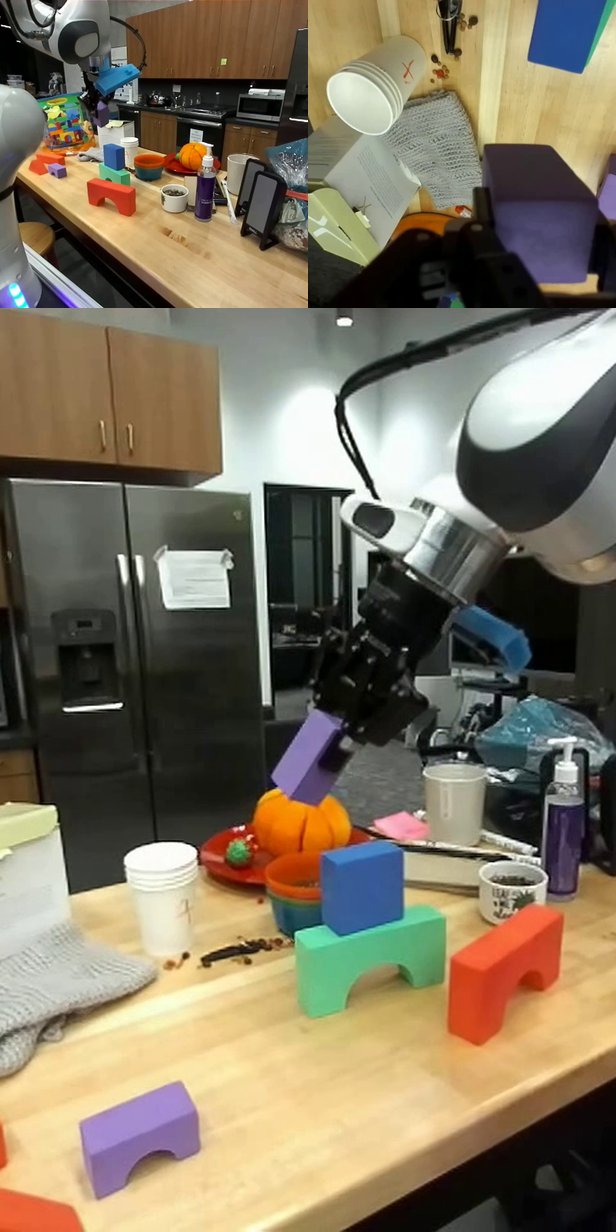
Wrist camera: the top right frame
> Give your best guess for how wide the purple block at pixel column 544, row 245 is. (Unit: centimetres) Round it.
4 cm
